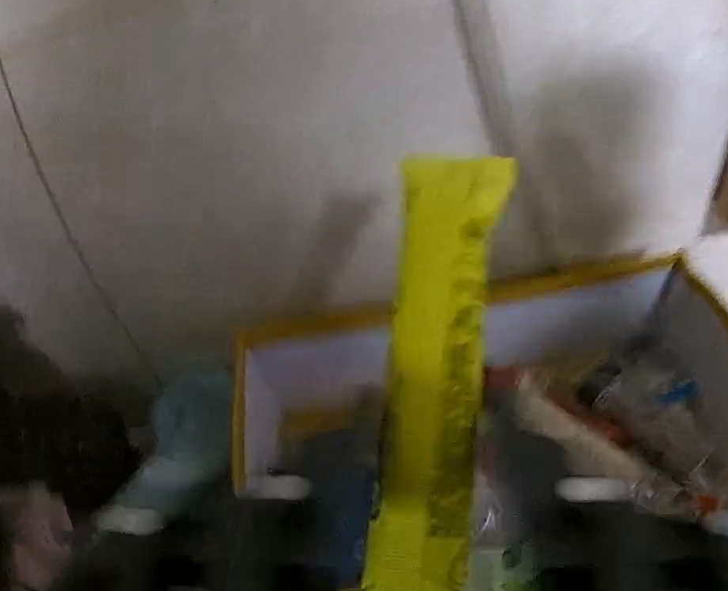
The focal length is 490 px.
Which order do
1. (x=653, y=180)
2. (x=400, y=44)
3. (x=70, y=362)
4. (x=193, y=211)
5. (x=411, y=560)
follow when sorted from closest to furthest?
(x=411, y=560) < (x=400, y=44) < (x=193, y=211) < (x=653, y=180) < (x=70, y=362)

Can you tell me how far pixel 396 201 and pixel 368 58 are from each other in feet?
0.277

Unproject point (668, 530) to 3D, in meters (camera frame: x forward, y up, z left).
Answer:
(0.060, -0.039, -0.047)

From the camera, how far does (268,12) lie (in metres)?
0.187

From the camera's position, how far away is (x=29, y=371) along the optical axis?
31.8 centimetres

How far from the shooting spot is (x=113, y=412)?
35.2cm

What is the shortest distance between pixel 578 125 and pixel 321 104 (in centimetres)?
14.4

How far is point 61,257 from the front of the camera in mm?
256

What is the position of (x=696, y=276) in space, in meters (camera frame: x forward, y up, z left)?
(0.273, 0.011, -0.222)

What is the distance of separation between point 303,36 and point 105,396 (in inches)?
12.03

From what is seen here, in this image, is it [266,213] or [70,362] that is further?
[70,362]

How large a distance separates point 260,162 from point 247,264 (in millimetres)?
67

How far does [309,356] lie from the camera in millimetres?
303

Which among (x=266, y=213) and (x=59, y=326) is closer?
(x=266, y=213)

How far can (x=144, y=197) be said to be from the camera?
0.240 meters

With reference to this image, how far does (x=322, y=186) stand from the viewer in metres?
0.254

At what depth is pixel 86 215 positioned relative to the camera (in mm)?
241

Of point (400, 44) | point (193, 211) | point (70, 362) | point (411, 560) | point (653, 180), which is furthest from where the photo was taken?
point (70, 362)

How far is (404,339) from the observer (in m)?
0.111

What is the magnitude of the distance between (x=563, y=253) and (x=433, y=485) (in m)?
0.254

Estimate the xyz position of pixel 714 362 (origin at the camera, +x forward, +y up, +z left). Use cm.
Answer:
(26.0, -4.7, -22.8)

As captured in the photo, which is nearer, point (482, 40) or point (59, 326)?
point (482, 40)
